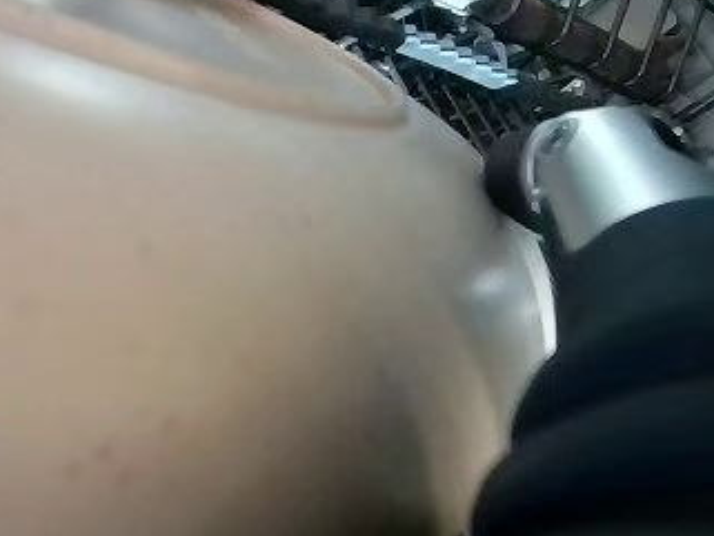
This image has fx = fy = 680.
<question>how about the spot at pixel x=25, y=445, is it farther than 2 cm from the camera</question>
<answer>yes</answer>
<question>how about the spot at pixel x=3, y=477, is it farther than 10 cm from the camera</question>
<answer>no</answer>
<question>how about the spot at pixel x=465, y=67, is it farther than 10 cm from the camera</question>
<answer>yes</answer>
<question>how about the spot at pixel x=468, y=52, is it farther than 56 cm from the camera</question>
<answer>no</answer>
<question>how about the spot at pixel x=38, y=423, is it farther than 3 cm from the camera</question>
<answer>yes</answer>
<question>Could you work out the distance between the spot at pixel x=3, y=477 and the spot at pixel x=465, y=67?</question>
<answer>21 cm</answer>
